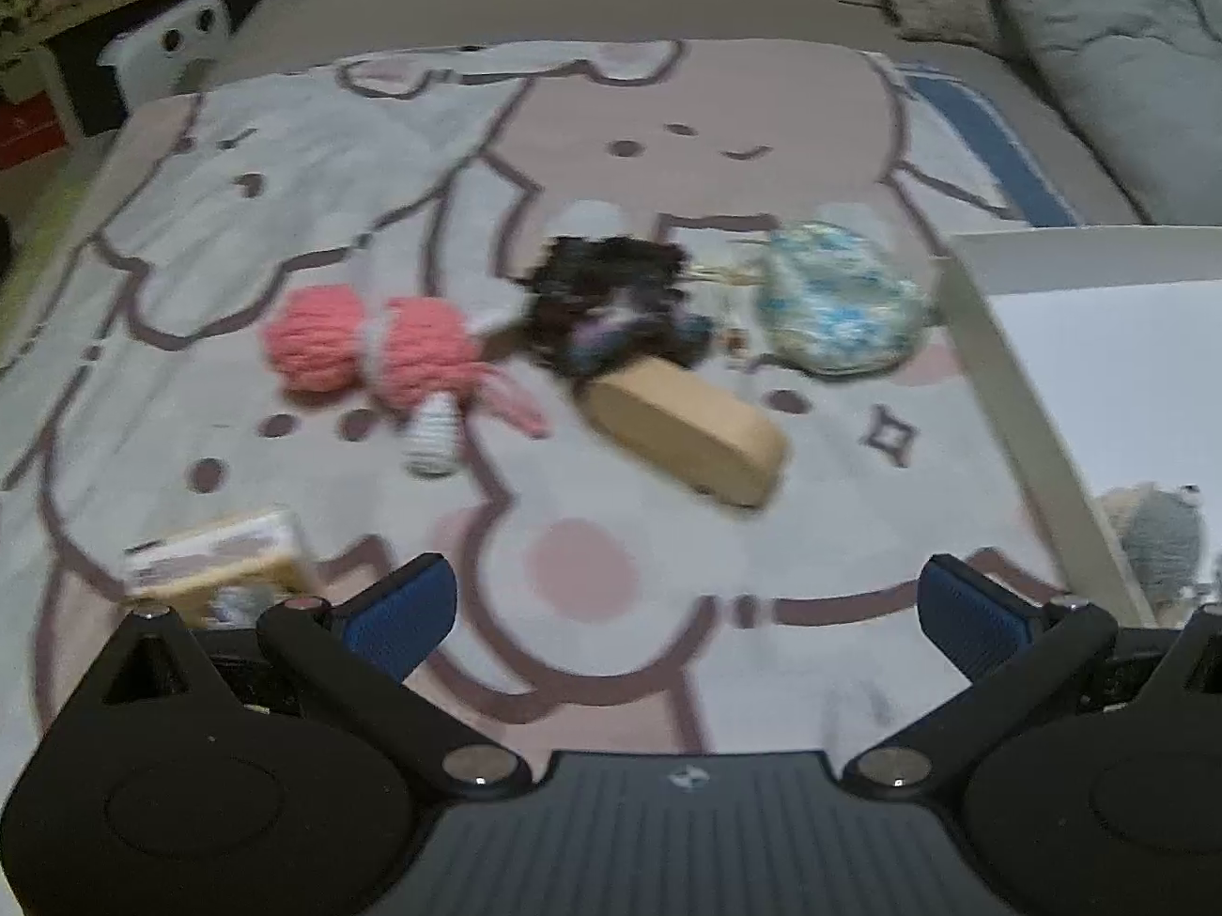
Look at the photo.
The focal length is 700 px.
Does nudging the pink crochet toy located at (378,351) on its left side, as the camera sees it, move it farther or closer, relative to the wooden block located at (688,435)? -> closer
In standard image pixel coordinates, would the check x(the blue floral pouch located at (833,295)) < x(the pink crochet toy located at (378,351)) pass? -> no
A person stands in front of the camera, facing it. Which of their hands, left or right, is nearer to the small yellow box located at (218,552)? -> right
